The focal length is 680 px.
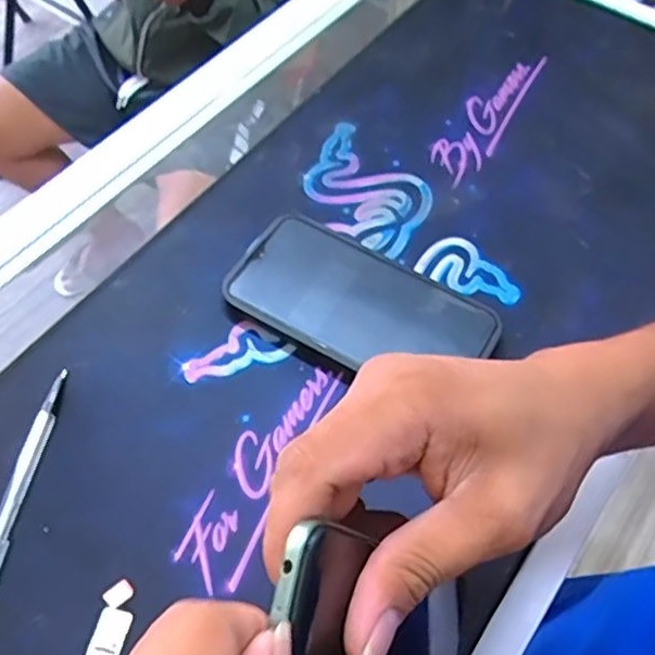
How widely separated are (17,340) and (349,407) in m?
1.43

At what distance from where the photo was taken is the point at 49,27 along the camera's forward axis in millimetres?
2008

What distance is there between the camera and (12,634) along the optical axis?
0.32 metres

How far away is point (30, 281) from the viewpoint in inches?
62.33

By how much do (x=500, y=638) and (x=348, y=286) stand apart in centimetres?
21.2

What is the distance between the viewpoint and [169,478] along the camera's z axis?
1.178ft

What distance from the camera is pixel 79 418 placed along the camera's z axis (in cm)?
37.3

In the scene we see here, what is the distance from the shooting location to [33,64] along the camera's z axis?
4.005 ft

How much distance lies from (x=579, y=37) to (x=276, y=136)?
0.28 meters

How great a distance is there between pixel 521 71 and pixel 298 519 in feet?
1.47

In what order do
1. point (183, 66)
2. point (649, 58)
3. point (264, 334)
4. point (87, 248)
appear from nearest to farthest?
point (264, 334) → point (649, 58) → point (183, 66) → point (87, 248)

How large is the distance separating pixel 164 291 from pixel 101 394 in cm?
7.8

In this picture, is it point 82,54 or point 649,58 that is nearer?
point 649,58

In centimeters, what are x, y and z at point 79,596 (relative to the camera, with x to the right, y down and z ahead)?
(-12.0, 13.1, 32.6)

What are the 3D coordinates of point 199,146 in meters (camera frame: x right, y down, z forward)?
(-0.228, -0.321, 1.231)

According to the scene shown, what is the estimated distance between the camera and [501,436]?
0.698 ft

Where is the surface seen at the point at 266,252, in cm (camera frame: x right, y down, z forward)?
(-3.8, -4.6, 42.5)

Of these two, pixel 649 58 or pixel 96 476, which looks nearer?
pixel 96 476

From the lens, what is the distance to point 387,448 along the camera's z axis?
0.20 m

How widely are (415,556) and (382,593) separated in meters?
0.01

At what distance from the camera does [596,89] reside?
52.3cm

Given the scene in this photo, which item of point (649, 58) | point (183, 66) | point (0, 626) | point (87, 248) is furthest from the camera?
point (87, 248)
